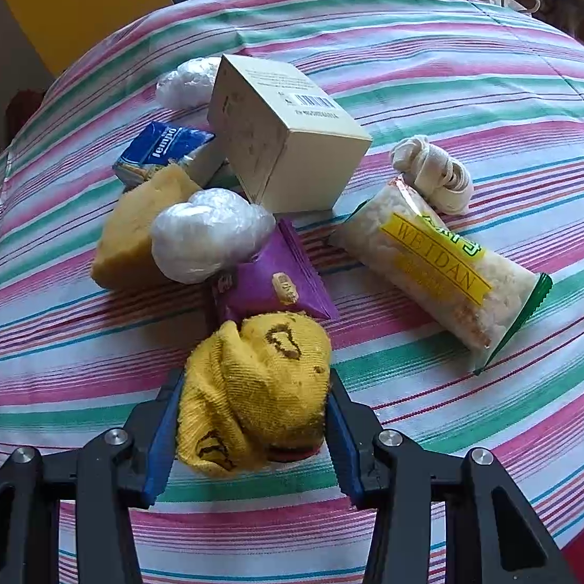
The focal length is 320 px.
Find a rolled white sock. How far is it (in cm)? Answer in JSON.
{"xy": [433, 168], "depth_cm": 13.9}
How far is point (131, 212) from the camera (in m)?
0.17
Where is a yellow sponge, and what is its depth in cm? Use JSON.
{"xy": [133, 232], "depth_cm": 16.6}
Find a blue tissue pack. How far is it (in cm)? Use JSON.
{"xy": [160, 147], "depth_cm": 20.4}
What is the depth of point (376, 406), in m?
0.13
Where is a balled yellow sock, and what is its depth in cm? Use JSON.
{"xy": [254, 385], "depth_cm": 9.8}
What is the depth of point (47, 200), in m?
0.27
